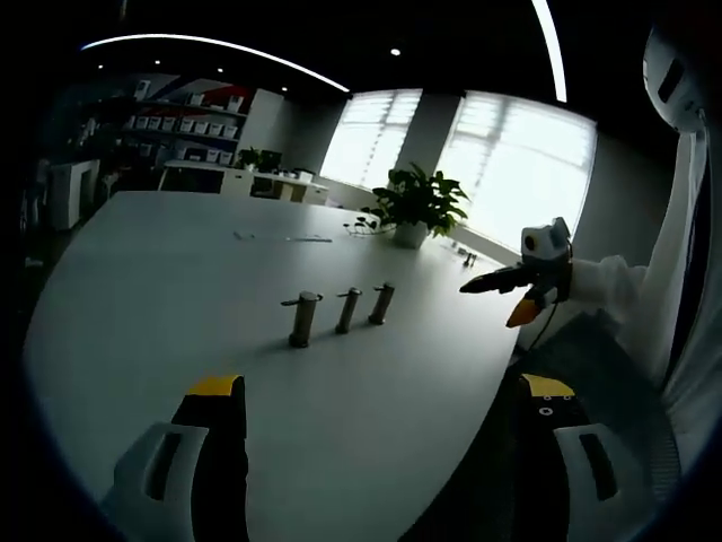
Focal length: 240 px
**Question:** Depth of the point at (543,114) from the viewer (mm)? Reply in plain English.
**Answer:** The point at (543,114) sits 1683 mm from the camera.

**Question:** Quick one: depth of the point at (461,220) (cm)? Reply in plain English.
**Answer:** The point at (461,220) has a depth from the camera of 251.6 cm.

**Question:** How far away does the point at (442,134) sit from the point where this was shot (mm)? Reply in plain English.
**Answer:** The point at (442,134) sits 2498 mm from the camera.

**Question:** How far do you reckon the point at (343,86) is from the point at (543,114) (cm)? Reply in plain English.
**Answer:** The straight-line distance between the point at (343,86) and the point at (543,114) is 319.3 cm.

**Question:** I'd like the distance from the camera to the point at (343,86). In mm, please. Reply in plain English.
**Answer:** The distance between the lens and the point at (343,86) is 3153 mm.

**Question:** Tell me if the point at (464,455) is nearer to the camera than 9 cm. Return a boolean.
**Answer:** false

